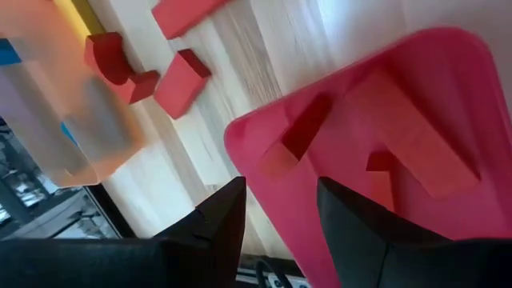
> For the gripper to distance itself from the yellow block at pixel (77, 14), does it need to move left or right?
right
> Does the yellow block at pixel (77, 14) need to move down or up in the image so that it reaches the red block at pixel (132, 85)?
down
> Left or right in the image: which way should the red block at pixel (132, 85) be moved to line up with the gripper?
right
